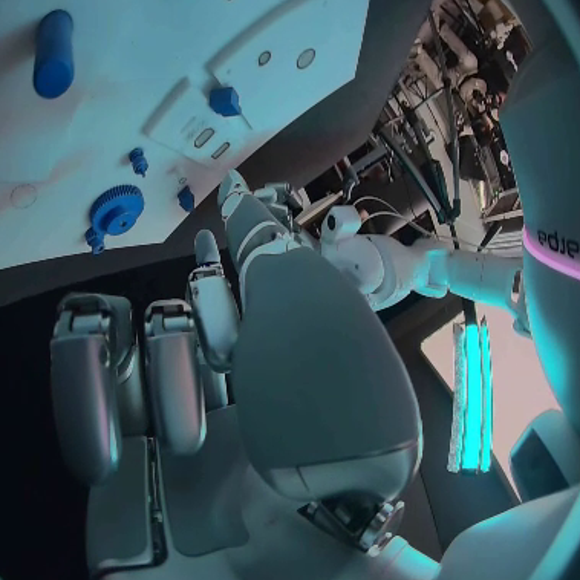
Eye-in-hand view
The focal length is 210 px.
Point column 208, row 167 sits 23cm from the camera.
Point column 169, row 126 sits 13cm from the camera.
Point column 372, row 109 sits 38cm from the camera.
